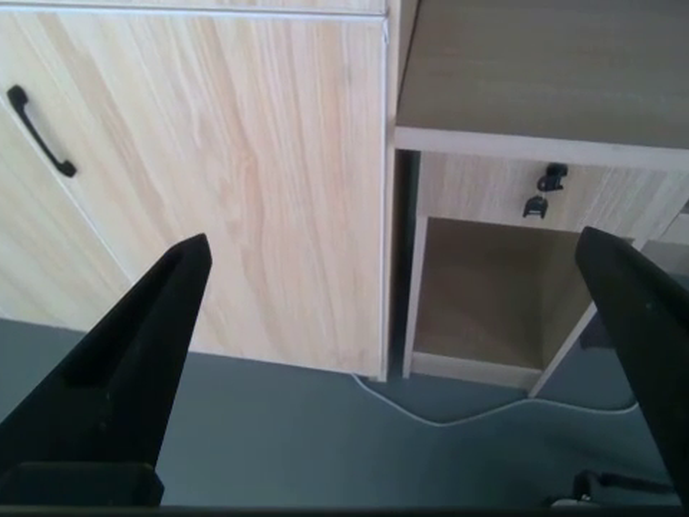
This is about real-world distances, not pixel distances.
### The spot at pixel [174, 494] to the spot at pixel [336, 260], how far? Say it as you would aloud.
sixty-one centimetres

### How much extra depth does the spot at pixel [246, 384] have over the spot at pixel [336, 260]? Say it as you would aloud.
thirty-eight centimetres

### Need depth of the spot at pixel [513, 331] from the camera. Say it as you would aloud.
ninety-eight centimetres

